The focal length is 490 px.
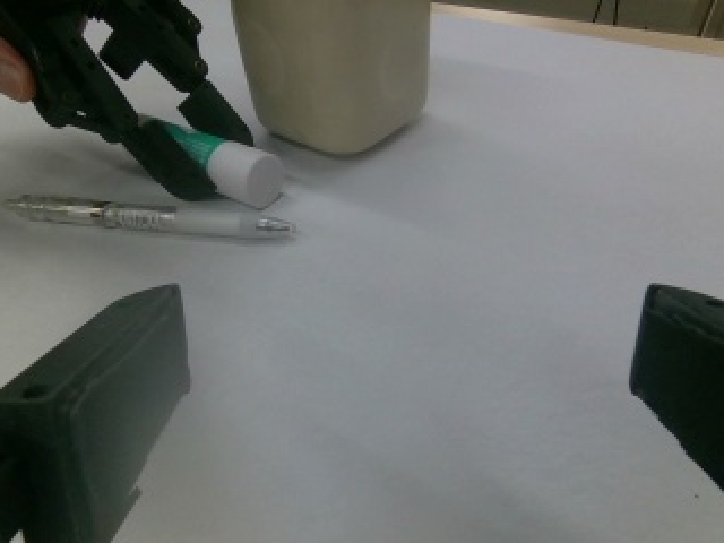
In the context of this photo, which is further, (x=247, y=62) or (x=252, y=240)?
(x=247, y=62)

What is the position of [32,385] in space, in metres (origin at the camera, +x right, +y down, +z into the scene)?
(-0.042, 0.014, 0.062)

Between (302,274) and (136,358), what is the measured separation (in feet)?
0.408

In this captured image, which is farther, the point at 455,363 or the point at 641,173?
the point at 641,173

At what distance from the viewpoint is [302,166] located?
0.842ft

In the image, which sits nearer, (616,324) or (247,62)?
(616,324)

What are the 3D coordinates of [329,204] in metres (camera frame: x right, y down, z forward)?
(-0.015, -0.031, 0.230)

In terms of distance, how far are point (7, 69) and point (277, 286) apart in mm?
130

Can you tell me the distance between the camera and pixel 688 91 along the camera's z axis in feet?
0.952

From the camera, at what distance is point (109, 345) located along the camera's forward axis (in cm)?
7.1

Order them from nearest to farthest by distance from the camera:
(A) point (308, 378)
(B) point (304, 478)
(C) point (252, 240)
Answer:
(B) point (304, 478)
(A) point (308, 378)
(C) point (252, 240)

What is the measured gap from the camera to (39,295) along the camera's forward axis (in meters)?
0.198

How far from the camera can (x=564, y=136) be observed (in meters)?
0.262

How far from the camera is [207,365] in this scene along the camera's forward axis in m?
0.167

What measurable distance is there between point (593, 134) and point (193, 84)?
0.209 metres

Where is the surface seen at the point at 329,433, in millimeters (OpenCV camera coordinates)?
(-10, 48, 145)

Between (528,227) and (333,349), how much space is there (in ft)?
0.330

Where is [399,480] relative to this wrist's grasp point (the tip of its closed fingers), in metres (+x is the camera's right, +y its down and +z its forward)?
(0.001, 0.051, 0.021)

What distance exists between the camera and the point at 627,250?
19.4 centimetres

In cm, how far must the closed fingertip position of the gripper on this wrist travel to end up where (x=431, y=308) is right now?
6.8

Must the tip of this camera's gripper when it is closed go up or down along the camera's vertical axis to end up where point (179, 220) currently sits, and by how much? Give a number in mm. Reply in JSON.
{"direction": "up", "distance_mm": 29}

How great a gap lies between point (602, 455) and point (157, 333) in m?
0.121

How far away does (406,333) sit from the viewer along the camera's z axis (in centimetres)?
17.1

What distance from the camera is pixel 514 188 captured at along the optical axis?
0.753ft

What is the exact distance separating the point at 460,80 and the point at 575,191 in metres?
0.137

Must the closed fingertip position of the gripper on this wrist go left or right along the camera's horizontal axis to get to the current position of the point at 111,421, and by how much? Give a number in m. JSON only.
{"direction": "left", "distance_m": 0.044}

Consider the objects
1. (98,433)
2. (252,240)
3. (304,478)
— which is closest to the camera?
(98,433)
